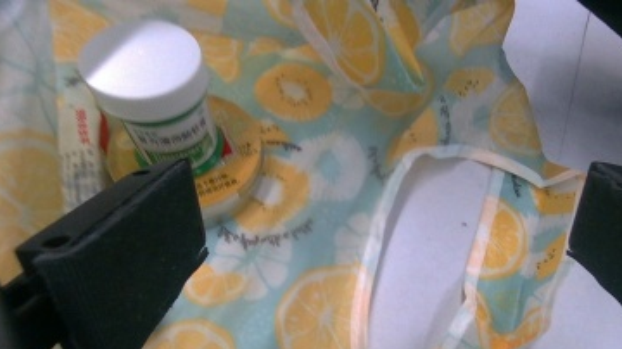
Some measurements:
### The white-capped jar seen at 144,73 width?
To grasp the white-capped jar seen at 144,73, the gripper must open about 0.035 meters.

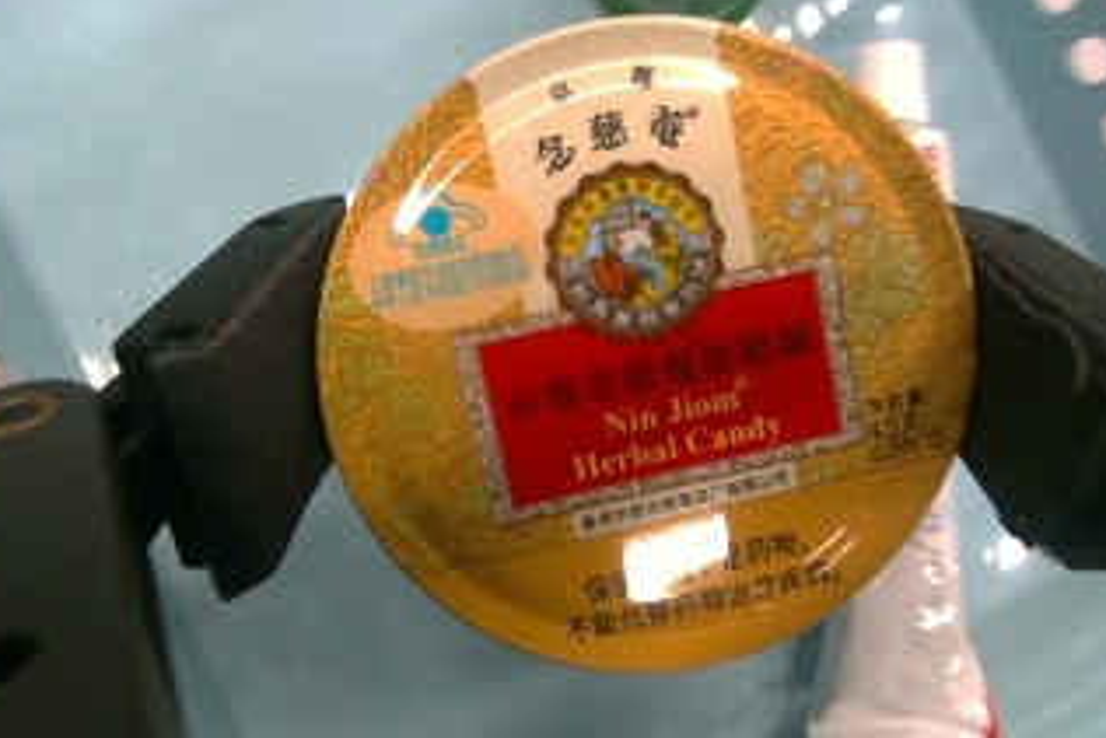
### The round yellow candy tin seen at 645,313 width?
To grasp the round yellow candy tin seen at 645,313, the gripper must open about 0.070 meters.

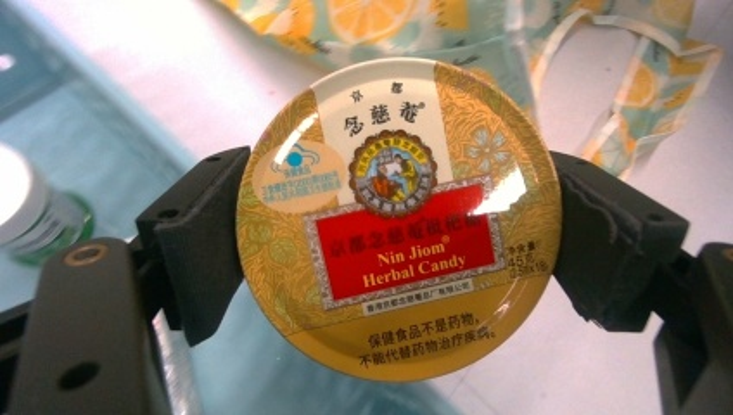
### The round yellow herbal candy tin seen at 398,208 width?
To grasp the round yellow herbal candy tin seen at 398,208, the gripper must open about 0.071 meters.

